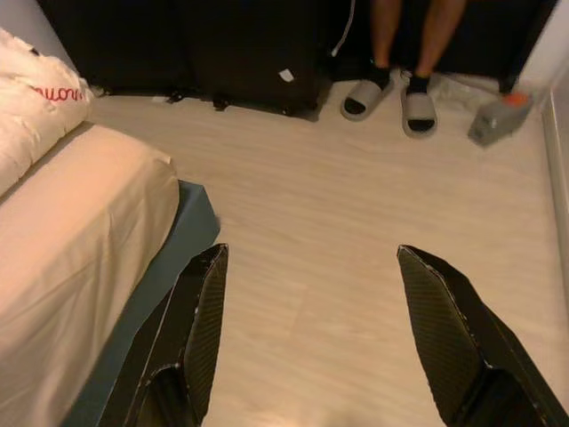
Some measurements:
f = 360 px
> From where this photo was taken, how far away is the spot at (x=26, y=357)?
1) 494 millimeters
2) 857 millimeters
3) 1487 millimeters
1) 494 millimeters
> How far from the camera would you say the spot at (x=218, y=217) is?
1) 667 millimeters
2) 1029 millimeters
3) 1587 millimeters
2) 1029 millimeters
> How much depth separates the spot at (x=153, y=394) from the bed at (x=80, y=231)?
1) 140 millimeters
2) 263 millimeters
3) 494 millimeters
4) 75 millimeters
3) 494 millimeters
